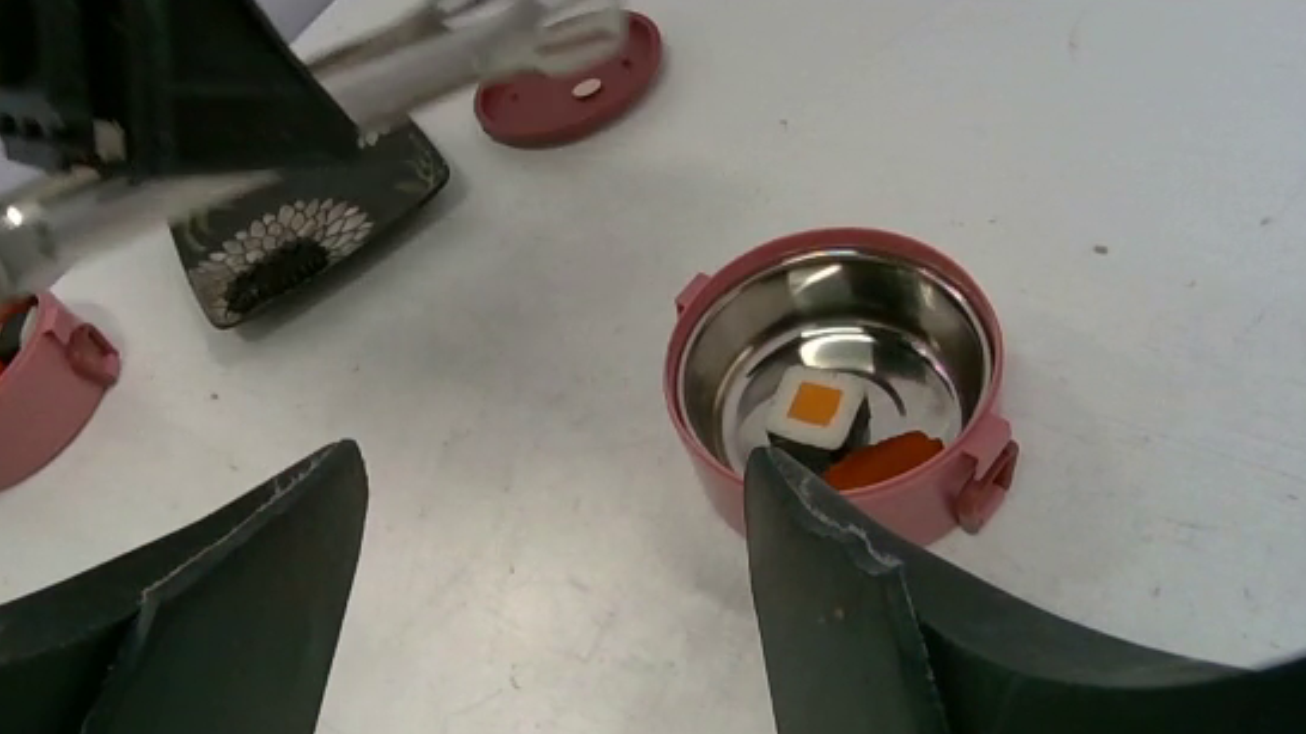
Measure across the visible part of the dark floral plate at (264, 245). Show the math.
Real size ~ 19.9 cm
Opposite edges: (188, 283), (441, 157)
Size in the image = sqrt((441 - 188)**2 + (283 - 157)**2) = 283 px
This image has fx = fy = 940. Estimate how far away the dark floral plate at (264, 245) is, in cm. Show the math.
Distance = focal length * real size / size in the image = 940 * 19.9 / 283 = 66.1 cm
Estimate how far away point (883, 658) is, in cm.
8.4
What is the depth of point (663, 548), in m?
0.449
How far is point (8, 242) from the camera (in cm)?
25.3
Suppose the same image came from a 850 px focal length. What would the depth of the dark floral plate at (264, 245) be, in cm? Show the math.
Distance = focal length * real size / size in the image = 850 * 19.9 / 283 = 59.8 cm
